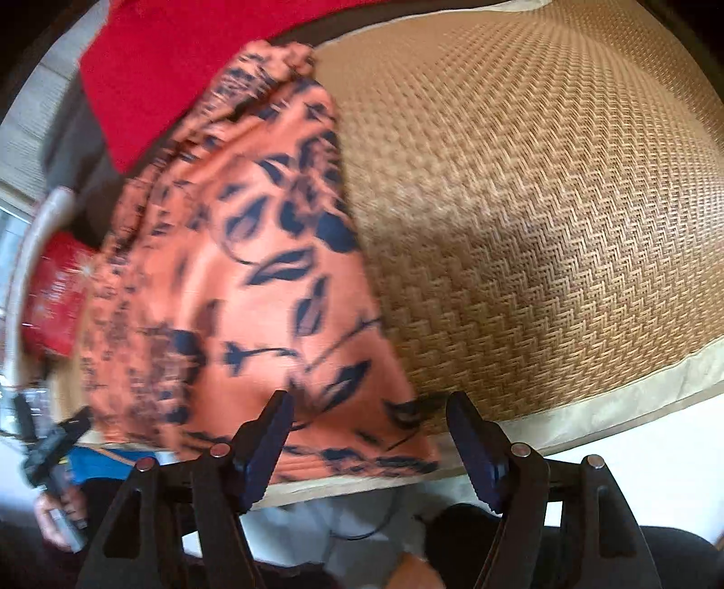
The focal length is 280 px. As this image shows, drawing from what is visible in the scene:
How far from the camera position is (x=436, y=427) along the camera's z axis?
0.135 meters

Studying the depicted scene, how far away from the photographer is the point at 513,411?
0.401 ft

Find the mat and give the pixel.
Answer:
[542, 218]

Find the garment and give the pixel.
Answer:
(235,290)

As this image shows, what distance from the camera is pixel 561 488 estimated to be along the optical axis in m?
0.054

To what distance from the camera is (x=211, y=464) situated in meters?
0.064

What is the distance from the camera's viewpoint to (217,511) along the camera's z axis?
0.151ft

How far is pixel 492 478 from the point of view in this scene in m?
0.065
